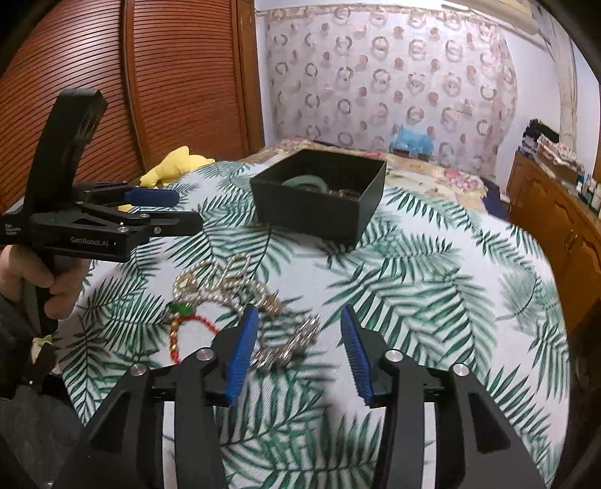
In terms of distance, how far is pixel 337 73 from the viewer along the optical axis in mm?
1581

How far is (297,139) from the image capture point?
4.831ft

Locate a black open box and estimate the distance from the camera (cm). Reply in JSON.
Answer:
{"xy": [312, 214], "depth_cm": 23.5}

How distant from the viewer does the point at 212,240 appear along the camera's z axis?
26.3cm

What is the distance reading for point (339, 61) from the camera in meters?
1.49

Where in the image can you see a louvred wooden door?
(113, 94)

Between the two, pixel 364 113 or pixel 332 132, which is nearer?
pixel 364 113

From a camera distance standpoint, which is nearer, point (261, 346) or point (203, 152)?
point (261, 346)

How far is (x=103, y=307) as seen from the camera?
0.19 m

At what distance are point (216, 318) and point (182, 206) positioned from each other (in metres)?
0.24

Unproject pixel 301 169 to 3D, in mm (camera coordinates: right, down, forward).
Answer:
(4, -127, 333)

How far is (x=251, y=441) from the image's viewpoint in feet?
0.35

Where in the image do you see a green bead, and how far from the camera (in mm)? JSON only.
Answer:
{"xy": [183, 308], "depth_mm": 179}

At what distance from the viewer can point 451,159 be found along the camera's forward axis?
5.158ft

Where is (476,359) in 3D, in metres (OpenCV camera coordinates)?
(0.140, 0.083, 0.128)

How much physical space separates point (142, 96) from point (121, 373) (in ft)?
3.44

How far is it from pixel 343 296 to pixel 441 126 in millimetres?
2068

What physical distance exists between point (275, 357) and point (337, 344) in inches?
1.85

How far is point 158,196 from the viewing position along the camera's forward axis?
20.0 centimetres

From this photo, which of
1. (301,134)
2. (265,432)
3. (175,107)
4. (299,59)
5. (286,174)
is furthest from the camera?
(301,134)

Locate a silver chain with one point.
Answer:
(293, 342)

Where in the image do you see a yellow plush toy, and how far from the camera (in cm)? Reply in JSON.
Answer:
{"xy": [173, 169], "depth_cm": 65.8}

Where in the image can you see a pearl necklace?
(218,282)
